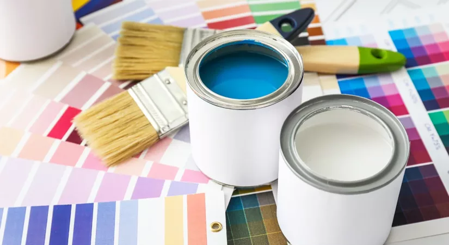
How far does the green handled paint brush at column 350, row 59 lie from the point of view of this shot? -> Maybe 30.5 inches.
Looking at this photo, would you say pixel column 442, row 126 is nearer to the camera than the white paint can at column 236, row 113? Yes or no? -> no
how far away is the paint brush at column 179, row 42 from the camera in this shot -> 31.7 inches from the camera.
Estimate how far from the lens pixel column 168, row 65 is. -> That's 30.9 inches.
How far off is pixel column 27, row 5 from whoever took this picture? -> 30.0 inches.
